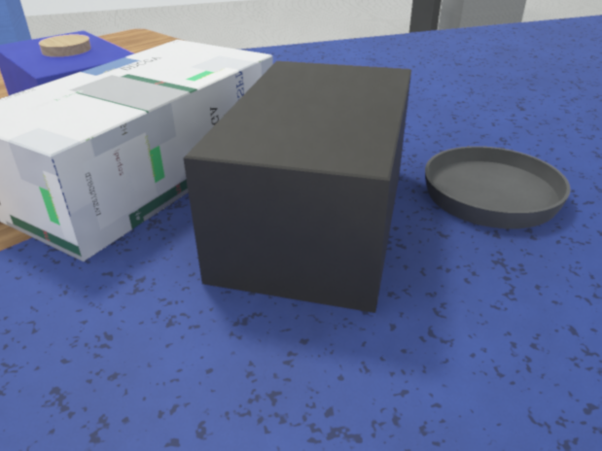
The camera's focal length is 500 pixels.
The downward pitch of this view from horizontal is 34 deg.
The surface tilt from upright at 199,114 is 0 deg.
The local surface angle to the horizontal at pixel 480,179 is 0 deg.
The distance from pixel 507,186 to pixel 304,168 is 17cm.
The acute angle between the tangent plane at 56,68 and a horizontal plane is 1 deg.
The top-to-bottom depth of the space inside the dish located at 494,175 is 1cm.
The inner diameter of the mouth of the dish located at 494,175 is 8cm.
